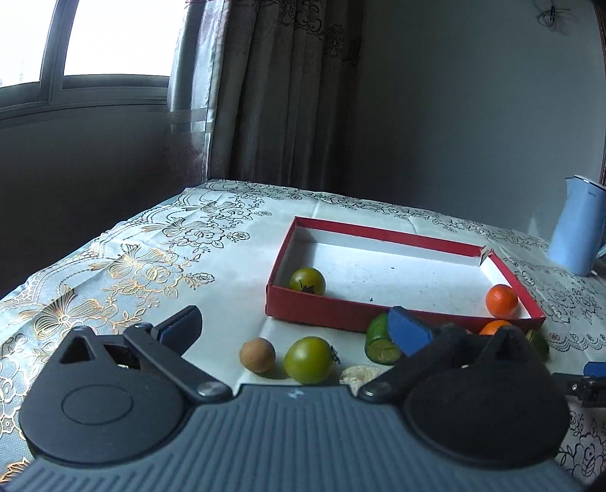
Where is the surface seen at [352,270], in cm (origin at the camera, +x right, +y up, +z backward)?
(6.9, -3.6, -33.8)

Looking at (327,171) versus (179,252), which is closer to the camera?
(179,252)

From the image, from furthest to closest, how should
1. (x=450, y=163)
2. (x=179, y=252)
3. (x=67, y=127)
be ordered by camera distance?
(x=450, y=163), (x=67, y=127), (x=179, y=252)

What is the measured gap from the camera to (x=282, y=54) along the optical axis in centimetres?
75.2

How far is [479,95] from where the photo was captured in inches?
36.66

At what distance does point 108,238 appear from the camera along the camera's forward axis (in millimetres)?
337

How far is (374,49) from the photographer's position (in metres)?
1.11

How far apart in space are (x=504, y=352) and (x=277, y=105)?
88.1cm

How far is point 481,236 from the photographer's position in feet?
1.77

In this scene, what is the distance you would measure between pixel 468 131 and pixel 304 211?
98.7cm

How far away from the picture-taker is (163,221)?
41.3 centimetres

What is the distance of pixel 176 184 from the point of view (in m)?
0.73

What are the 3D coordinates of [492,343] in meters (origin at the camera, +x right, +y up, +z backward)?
(0.066, -0.034, -0.073)

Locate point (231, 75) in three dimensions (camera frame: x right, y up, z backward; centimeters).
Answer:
(-16.6, 43.1, -63.8)

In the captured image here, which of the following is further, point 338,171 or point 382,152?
point 338,171

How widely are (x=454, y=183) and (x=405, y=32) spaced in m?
0.78

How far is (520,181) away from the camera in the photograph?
3.000 ft

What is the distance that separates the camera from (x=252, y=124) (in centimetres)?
72.2

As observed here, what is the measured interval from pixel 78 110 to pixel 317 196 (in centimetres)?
66.0

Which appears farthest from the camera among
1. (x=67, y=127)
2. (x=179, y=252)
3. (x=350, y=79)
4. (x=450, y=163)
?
(x=350, y=79)

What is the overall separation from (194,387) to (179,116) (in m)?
0.78

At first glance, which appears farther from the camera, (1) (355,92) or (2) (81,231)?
(1) (355,92)

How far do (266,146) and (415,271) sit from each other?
0.64 m
